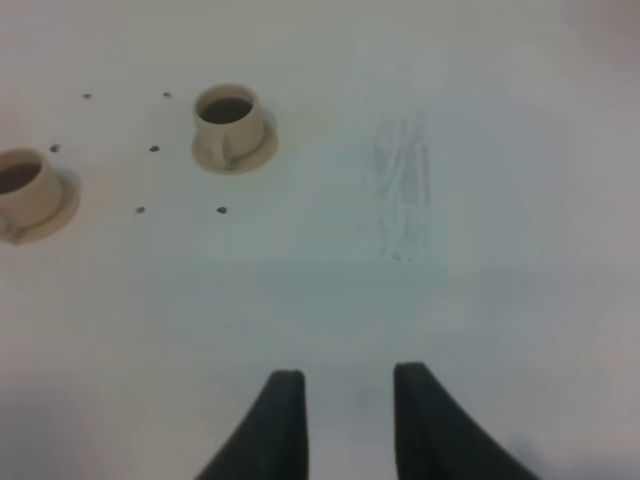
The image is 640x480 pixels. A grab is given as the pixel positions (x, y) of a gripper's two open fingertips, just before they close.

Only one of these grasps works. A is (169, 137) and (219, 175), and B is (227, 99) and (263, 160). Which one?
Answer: B

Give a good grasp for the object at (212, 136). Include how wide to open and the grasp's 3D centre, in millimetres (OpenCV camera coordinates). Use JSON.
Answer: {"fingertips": [[187, 141], [276, 120]], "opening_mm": 75, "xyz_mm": [-70, -93, 496]}

